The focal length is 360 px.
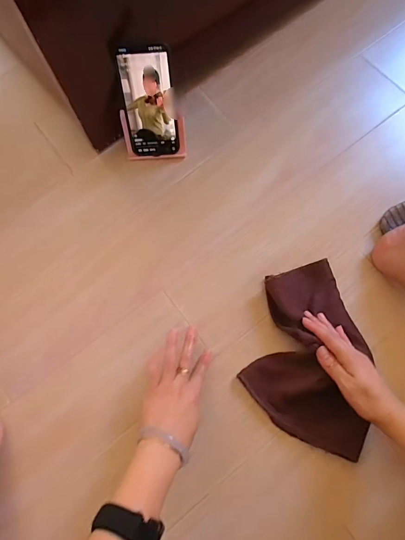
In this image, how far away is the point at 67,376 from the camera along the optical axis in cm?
51.5

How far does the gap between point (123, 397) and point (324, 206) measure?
42.7 centimetres

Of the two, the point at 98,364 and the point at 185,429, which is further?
the point at 98,364

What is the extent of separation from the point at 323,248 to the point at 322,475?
0.318 meters

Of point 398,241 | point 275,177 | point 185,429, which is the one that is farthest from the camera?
point 275,177

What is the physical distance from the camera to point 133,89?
0.527 meters

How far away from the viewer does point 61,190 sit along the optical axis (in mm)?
600

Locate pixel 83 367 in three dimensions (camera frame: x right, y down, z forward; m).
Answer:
(-0.171, 0.140, 0.519)

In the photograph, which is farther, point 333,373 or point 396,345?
point 396,345

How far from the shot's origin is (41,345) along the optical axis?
529 millimetres

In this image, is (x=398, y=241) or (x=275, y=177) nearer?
(x=398, y=241)

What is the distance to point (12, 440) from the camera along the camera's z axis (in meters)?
0.488

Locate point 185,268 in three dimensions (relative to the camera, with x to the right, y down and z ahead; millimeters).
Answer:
(-27, -2, 556)

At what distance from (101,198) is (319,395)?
44.1 cm

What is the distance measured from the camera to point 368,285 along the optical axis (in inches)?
21.42

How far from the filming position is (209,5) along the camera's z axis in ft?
1.976

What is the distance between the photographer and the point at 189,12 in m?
0.587

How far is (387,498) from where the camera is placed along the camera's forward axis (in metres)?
0.466

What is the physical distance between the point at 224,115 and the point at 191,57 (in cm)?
11.0

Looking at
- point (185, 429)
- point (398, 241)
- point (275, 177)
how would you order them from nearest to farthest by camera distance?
point (185, 429), point (398, 241), point (275, 177)

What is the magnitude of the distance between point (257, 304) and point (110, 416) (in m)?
0.265

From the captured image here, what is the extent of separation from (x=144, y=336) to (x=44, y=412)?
17.1 cm

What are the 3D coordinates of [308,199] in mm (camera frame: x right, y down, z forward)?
(173, -114, 588)
